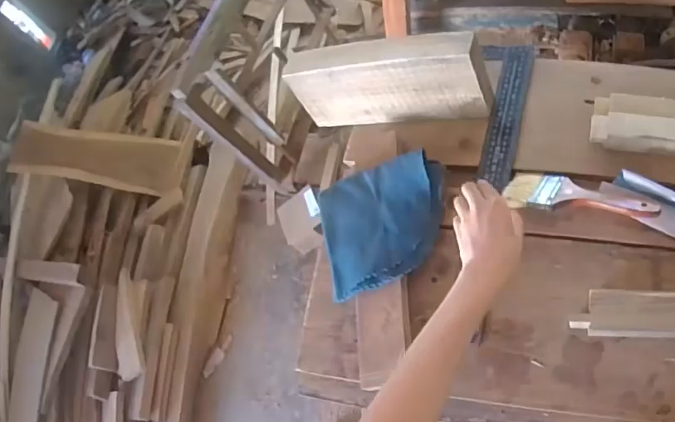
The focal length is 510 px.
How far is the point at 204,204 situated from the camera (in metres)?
2.05

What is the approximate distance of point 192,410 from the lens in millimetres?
1809

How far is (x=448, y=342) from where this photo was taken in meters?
0.44

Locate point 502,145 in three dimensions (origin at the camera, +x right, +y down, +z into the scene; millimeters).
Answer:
(212, -90, 649)

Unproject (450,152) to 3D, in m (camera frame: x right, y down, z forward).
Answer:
(0.150, -0.080, 0.680)

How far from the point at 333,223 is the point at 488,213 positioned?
0.715 feet

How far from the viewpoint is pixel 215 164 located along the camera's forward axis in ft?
6.89

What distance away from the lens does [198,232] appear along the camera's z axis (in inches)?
79.24

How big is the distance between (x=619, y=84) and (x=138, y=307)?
1805mm

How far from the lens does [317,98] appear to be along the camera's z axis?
2.373 feet

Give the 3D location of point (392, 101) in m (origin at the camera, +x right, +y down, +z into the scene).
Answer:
(0.069, -0.150, 0.698)

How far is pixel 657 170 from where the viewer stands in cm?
53.5

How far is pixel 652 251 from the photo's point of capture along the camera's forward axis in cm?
50.2

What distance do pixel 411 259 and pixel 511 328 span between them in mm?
143

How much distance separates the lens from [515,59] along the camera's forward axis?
69.9 centimetres

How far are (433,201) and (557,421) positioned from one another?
300 millimetres

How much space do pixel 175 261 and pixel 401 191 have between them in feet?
5.10
